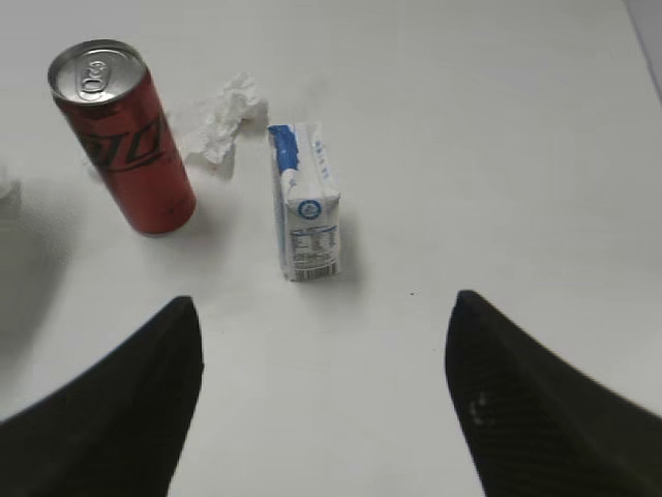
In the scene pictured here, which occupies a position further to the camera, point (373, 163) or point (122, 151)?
point (373, 163)

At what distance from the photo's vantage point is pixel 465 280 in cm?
37.9

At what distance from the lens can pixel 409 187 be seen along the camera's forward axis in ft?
1.392

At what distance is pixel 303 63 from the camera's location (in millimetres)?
506

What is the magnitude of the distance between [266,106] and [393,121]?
0.118 meters

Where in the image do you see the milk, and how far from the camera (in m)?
(305, 202), 0.295 m

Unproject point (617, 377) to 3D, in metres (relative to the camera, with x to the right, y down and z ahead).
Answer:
(0.189, 0.099, 0.342)

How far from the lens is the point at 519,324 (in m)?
0.361

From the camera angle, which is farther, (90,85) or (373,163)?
(373,163)

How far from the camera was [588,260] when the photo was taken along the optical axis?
15.35 inches

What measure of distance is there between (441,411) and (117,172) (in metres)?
0.258

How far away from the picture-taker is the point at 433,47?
0.522m

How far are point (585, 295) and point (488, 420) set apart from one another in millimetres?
316

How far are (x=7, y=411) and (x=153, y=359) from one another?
0.307 meters

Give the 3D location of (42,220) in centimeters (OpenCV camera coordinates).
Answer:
(-22.8, -0.8, 40.2)

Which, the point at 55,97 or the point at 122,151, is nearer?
the point at 55,97

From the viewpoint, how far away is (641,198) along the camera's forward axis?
0.422m

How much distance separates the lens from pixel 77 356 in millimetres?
344
